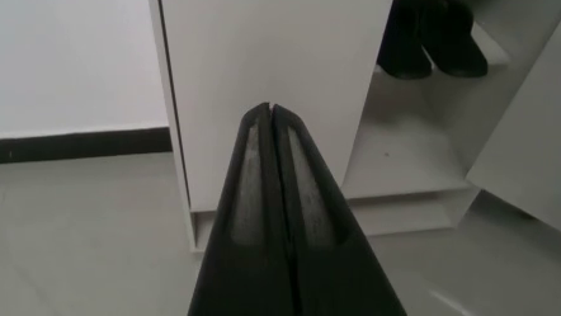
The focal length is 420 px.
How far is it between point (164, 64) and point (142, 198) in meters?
0.477

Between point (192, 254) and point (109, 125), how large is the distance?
0.323 m

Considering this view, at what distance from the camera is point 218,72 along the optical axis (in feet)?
1.528

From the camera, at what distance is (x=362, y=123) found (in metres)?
0.829

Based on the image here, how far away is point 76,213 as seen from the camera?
2.646ft

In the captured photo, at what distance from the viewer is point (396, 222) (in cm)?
84.6

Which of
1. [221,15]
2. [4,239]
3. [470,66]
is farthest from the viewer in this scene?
[4,239]

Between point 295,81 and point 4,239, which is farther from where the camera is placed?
point 4,239

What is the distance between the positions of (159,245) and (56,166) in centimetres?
31.4

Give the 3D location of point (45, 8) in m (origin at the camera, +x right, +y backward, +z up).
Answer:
(-0.391, -0.641, 0.249)

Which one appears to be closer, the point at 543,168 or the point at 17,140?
the point at 543,168

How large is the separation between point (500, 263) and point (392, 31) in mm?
496

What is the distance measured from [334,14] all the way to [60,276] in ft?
2.130

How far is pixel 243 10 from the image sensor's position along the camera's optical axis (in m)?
0.415

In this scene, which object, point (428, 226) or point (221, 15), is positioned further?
point (428, 226)

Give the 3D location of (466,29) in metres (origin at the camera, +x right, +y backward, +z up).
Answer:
(0.280, -0.653, 0.196)

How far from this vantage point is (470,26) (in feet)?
2.142

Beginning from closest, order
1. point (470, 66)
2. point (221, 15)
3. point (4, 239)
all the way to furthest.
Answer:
point (221, 15)
point (470, 66)
point (4, 239)

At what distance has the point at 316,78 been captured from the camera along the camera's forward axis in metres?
0.506

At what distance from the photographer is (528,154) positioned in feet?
2.151

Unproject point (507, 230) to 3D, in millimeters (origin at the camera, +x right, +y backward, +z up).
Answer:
(446, -883, -142)

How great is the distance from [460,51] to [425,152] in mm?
225

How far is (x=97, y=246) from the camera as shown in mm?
767
